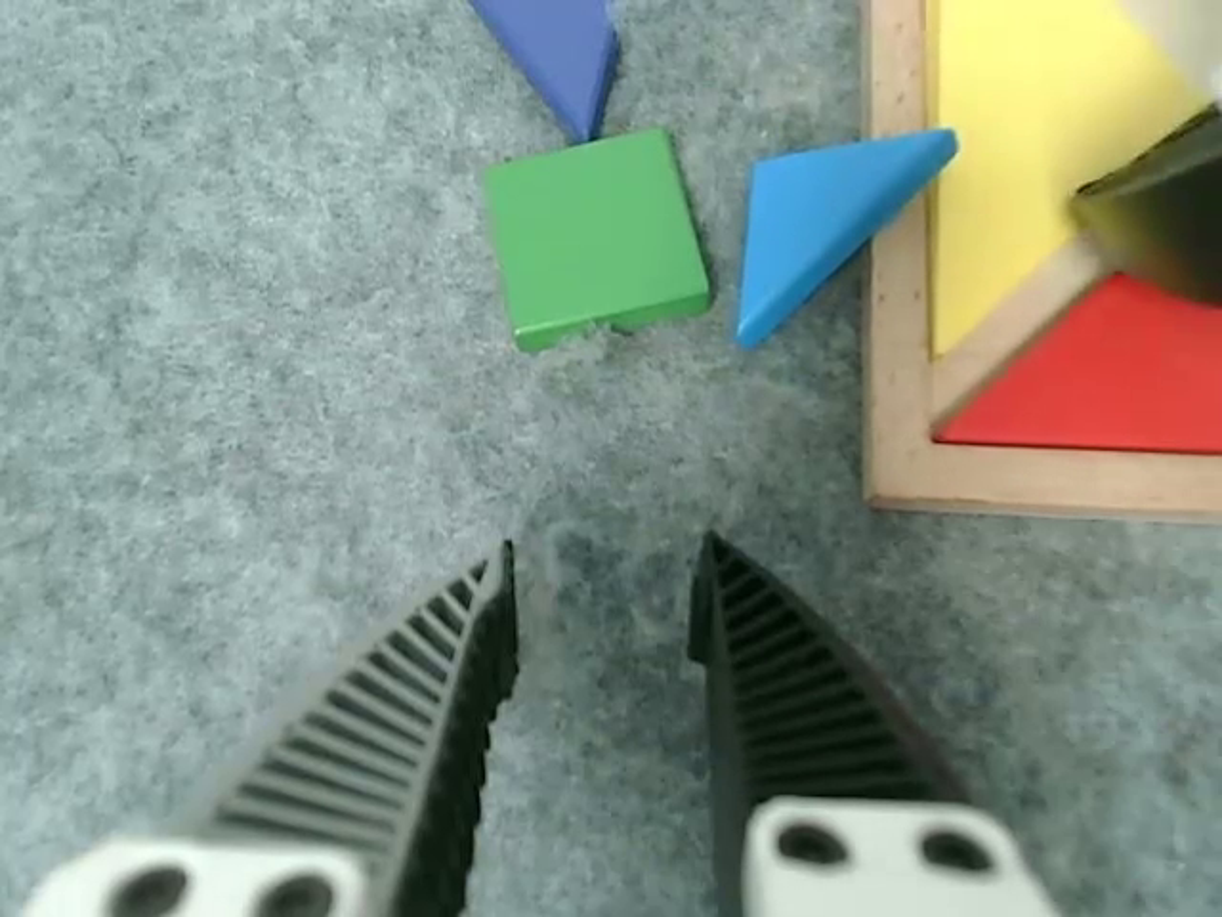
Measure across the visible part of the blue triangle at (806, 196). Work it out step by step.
True size ~ 2.2 cm
Edge pixels: (771, 159), (856, 249)
Size in the image = sqrt((856 - 771)**2 + (249 - 159)**2) = 124 px
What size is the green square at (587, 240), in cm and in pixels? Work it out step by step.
True size ~ 3.5 cm
Edge pixels: (498, 261), (690, 217)
Size in the image = sqrt((690 - 498)**2 + (261 - 217)**2) = 197 px
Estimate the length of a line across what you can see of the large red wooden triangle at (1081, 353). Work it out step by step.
True size ~ 2.6 cm
Edge pixels: (1078, 448), (1084, 296)
Size in the image = sqrt((1084 - 1078)**2 + (448 - 296)**2) = 152 px
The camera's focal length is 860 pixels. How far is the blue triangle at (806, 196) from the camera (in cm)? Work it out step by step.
Depth = focal length * true size / size in the image = 860 * 2.2 / 124 = 15.3 cm
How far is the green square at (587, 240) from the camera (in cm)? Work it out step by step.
Depth = focal length * true size / size in the image = 860 * 3.5 / 197 = 15.3 cm
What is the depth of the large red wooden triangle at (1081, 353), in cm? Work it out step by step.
Depth = focal length * true size / size in the image = 860 * 2.6 / 152 = 14.7 cm
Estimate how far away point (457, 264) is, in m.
0.167
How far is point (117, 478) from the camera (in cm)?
16.3
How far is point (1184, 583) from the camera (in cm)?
14.3
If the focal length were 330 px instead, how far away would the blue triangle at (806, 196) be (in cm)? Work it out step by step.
Depth = focal length * true size / size in the image = 330 * 2.2 / 124 = 5.9 cm
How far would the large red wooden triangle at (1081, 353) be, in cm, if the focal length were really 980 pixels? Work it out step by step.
Depth = focal length * true size / size in the image = 980 * 2.6 / 152 = 16.8 cm
